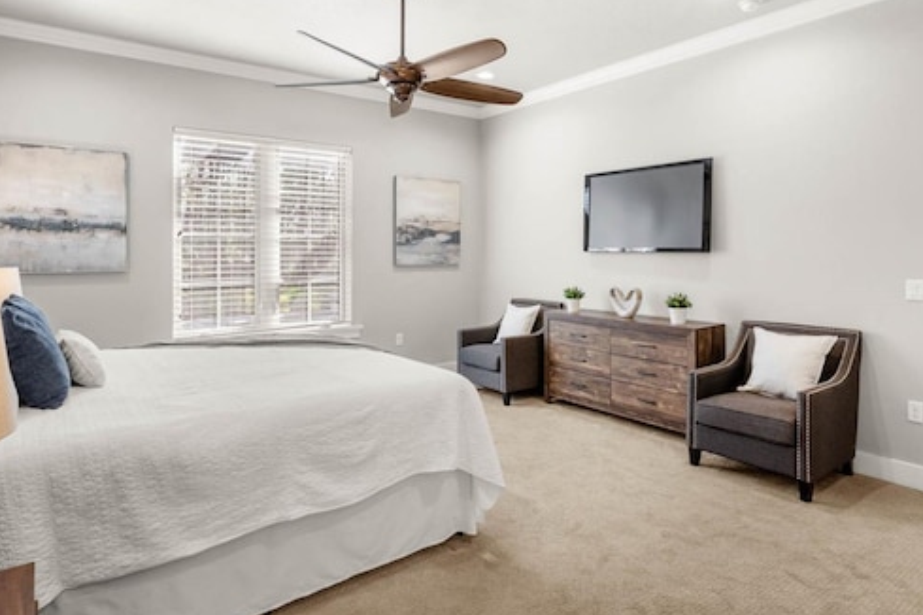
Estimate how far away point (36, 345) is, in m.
2.11
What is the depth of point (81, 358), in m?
2.43
